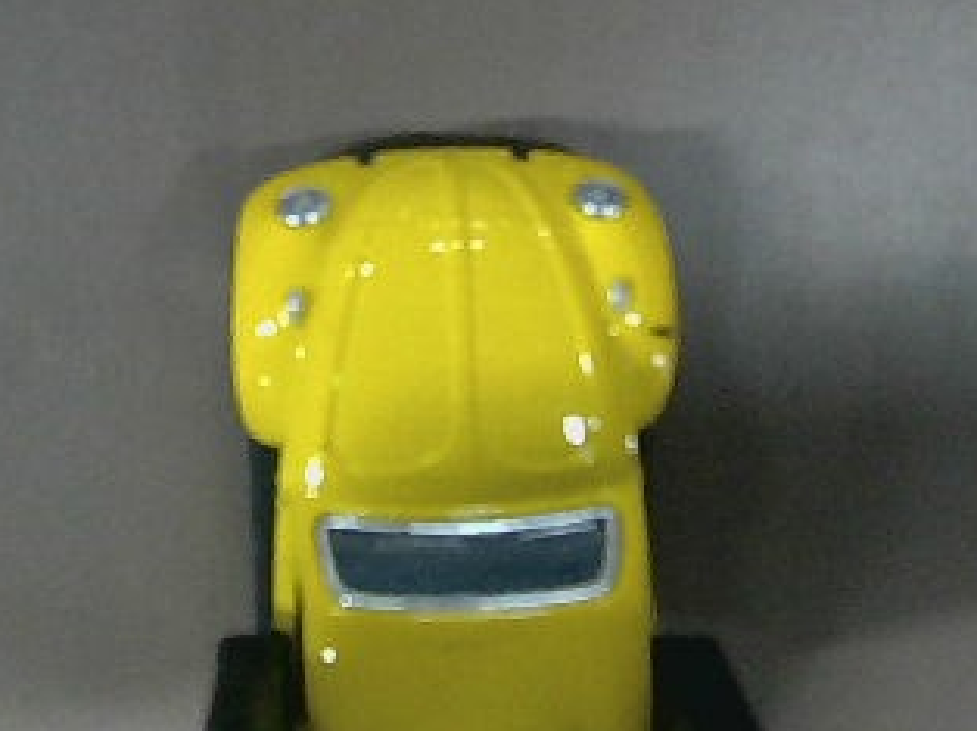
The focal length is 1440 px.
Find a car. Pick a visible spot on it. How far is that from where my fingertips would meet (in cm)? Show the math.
Where the fingertips would meet: pixel (483, 709), depth ≈ 16.0 cm
Car: pixel (449, 303), depth ≈ 14.5 cm
Forward = object depth - fingertip depth = 14.5 - 16.0 = -1.5 cm
Right of the fingertips ≈ -0.5 cm
Down from the fingertips ≈ -4.7 cm
Distance = sqrt(forward^2 + right^2 + down^2) = sqrt((-1.5)^2 + (-0.5)^2 + (-4.7)^2) = 5.0 cm
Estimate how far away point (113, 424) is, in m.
0.177
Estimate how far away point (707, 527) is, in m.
0.179
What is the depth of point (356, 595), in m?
0.139
